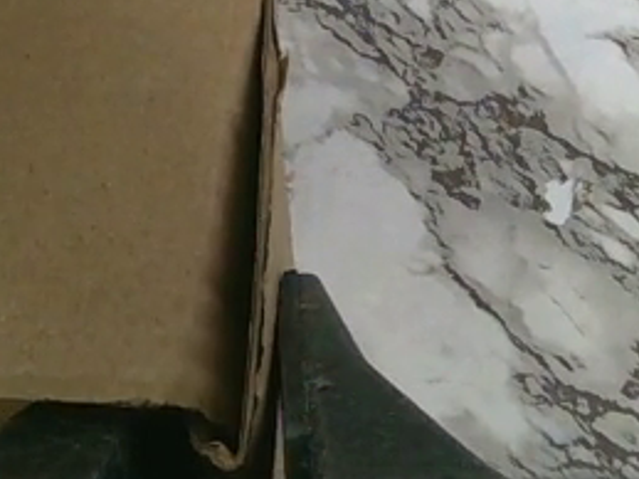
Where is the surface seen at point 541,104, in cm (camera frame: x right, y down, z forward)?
(4.2, -2.6, 20.2)

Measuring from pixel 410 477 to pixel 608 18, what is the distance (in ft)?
0.49

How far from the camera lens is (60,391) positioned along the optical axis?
0.09 metres

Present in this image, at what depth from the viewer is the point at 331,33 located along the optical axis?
0.21m

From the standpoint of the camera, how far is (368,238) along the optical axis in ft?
0.64

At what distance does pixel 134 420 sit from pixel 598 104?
134 mm

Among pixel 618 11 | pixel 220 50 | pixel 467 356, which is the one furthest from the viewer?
pixel 618 11

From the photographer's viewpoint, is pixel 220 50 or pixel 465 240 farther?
pixel 465 240

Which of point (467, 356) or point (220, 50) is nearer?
point (220, 50)

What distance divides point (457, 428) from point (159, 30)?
0.10 meters

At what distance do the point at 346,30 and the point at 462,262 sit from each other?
53 mm

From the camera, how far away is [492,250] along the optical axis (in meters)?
0.19

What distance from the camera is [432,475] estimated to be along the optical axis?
0.261 feet

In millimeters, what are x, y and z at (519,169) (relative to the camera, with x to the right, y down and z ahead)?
(36, -13, 198)

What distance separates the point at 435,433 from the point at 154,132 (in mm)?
37

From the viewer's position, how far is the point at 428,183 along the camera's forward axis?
0.20m

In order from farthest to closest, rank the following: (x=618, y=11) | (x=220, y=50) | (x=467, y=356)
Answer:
(x=618, y=11)
(x=467, y=356)
(x=220, y=50)

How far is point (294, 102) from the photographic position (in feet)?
0.68

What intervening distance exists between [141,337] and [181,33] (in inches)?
1.21

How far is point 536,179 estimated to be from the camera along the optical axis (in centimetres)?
19.7

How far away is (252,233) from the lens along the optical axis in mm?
102

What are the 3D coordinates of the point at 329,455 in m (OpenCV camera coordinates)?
(0.001, 0.016, 0.084)
